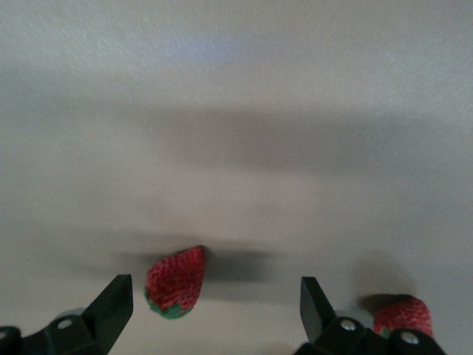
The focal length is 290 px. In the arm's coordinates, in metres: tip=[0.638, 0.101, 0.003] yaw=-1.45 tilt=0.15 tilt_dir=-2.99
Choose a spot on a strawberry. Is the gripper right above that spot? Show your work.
Strawberry: pixel (174, 279)
Spot straight below the gripper: (219, 277)
Error right in the image ≈ -0.022 m
Error up in the image ≈ 0.014 m
Image right, in the arm's axes = (cos(yaw), sin(yaw)) = (cos(-1.45), sin(-1.45)) = (0.121, -0.993)
Image up, in the arm's axes = (-sin(yaw), cos(yaw)) = (0.993, 0.121)
Move = error right * image right + error up * image up = -0.022 * (0.121, -0.993) + 0.014 * (0.993, 0.121) = (0.011, 0.024) m
Target = tip + move = (0.638, 0.101) + (0.011, 0.024) = (0.649, 0.125) m
Length of the move = sqrt(0.011^2 + 0.024^2) = 0.026 m
Lined up (within 0.02 m)? 0.026 >= 0.02, so no
